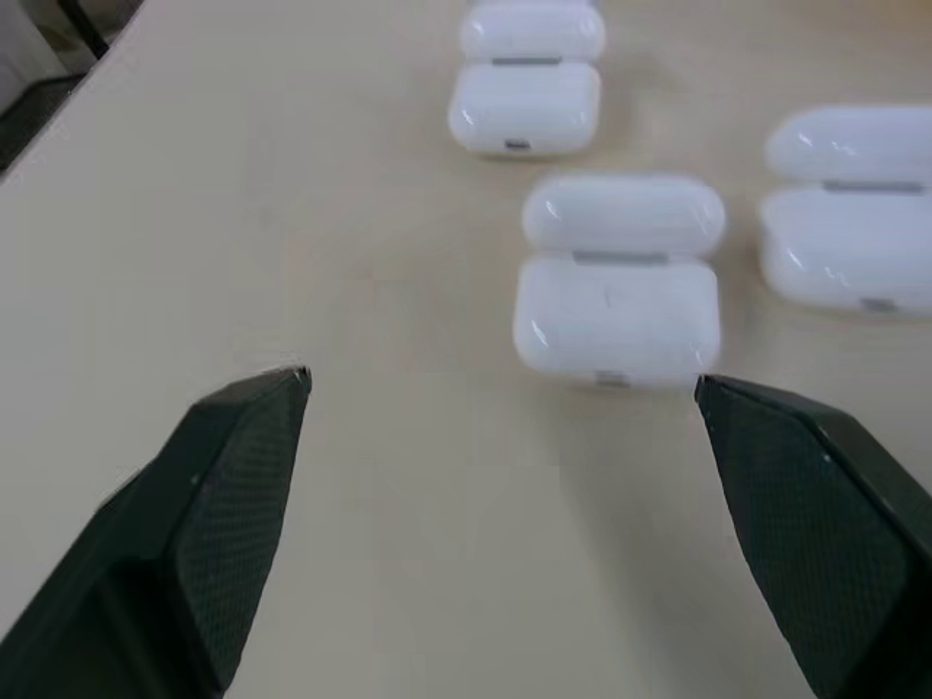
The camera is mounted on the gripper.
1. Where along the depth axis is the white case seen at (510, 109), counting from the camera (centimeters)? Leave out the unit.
18.1
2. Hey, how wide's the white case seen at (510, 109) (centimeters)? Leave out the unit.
2.9
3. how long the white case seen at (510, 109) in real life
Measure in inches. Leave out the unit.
1.9
